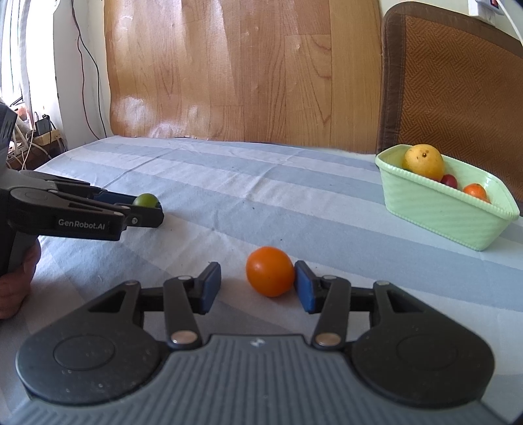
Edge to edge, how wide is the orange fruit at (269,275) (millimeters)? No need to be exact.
29

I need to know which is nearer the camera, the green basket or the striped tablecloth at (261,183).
green basket

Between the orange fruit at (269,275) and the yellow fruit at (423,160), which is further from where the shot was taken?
yellow fruit

